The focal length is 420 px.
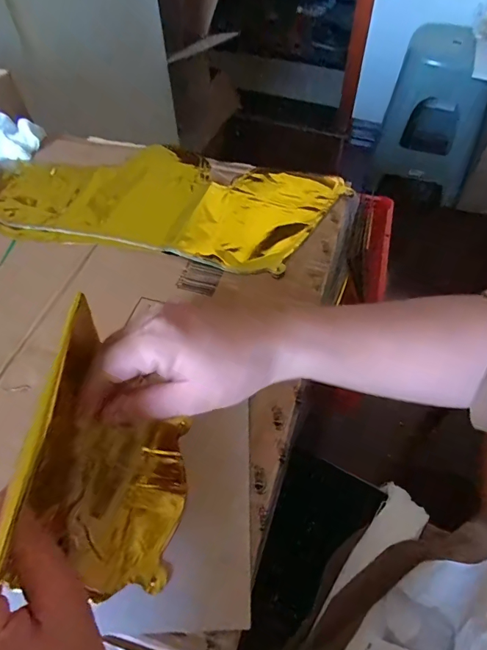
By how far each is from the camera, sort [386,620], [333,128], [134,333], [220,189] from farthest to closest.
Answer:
1. [333,128]
2. [220,189]
3. [386,620]
4. [134,333]

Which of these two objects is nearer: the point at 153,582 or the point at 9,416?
the point at 153,582

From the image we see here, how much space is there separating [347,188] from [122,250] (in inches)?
10.80

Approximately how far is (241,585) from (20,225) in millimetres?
426

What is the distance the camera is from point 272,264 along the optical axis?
0.443 metres

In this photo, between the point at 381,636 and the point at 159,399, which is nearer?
the point at 159,399

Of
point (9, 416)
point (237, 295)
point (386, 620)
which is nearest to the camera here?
point (386, 620)

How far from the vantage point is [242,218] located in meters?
0.484

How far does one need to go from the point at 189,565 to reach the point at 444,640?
6.68 inches

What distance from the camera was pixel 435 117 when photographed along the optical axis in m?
1.523

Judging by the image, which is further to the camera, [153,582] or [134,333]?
[153,582]

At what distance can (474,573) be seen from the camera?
0.277m

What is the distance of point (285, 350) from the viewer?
258mm

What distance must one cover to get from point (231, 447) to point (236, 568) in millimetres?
84

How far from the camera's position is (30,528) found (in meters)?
0.213

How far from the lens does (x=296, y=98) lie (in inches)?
80.45

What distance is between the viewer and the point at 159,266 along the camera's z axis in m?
0.441

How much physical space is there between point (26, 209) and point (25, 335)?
0.625 ft

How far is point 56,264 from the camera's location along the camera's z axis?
43.5 centimetres

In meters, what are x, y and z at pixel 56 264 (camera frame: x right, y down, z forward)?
(-0.187, -0.061, 0.436)

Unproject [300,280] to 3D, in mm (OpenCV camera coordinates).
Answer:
(59, -46, 433)

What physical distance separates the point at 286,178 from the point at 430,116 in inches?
52.60

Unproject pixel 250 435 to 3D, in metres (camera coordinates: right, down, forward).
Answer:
(0.007, 0.088, 0.337)
